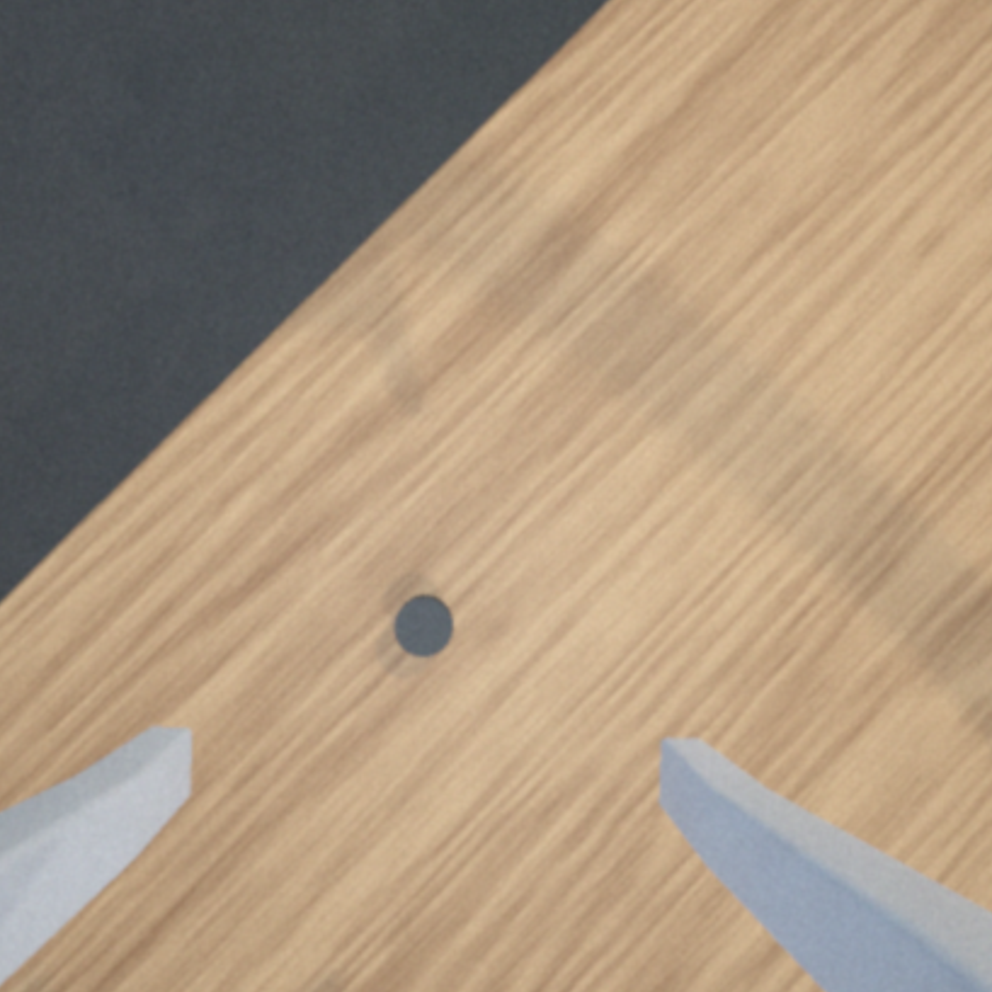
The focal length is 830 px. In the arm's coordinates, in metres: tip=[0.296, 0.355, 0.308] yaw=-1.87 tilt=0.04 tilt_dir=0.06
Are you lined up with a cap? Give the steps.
Cap: at (423, 626)
Going straight down, the gripper lands at: (439, 637)
Offset right in the image: about -0.008 m
Offset up in the image: about 0.005 m
Image right, in the arm's axes = (cos(yaw), sin(yaw)) = (cos(-1.87), sin(-1.87)) = (-0.295, -0.956)
Image up, in the arm's axes = (-sin(yaw), cos(yaw)) = (0.956, -0.295)
Move = offset right * image right + offset up * image up = -0.008 * (-0.295, -0.956) + 0.005 * (0.956, -0.295) = (0.007, 0.006) m
New position = tip + move = (0.296, 0.355) + (0.007, 0.006) = (0.303, 0.361) m
Length of the move = sqrt(0.007^2 + 0.006^2) = 0.009 m
Lined up (within 0.02 m)? 0.009 < 0.02, so yes
